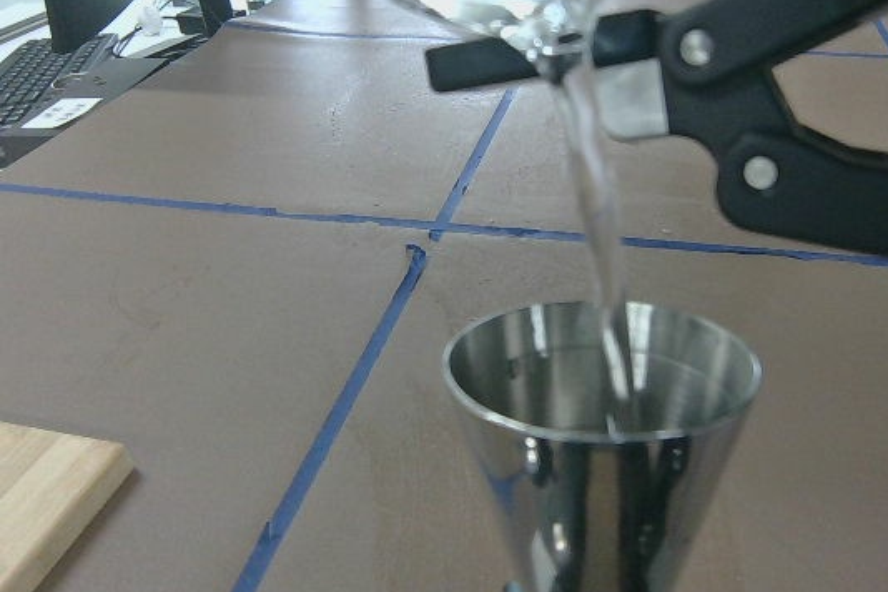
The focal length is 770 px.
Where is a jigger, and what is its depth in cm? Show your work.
Pixel: (601, 506)
Endpoints: (474, 454), (727, 454)
Size in pixels = 727 - 474 = 253 px
Physical size: about 6.0 cm
Depth = focal length * physical size / size in pixels = 770 * 6.0 / 253 = 18.3 cm
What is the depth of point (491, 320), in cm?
21.6
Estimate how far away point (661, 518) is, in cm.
17.8
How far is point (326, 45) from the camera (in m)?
0.92
